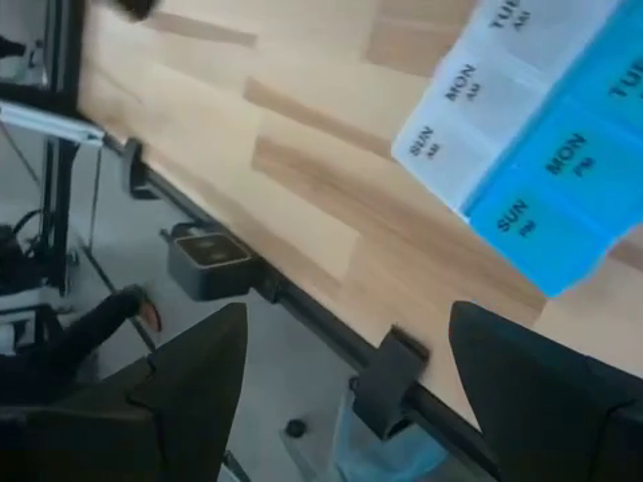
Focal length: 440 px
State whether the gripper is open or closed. It is open.
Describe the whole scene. A wooden tabletop with a striped grain fills much of the view, with a white and blue weekly pill organizer at the upper right. Two dark gripper fingers reach in from the bottom, and dark fixtures are attached along the table's edge. Beyond the edge are a pale floor, some dark equipment and part of a person's arm and hand in a dark sleeve.
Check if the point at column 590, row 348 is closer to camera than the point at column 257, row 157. yes
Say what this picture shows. A weekly pill organizer with white AM and blue PM compartments sits on a wooden tabletop, seen past the dark fingers of a gripper.
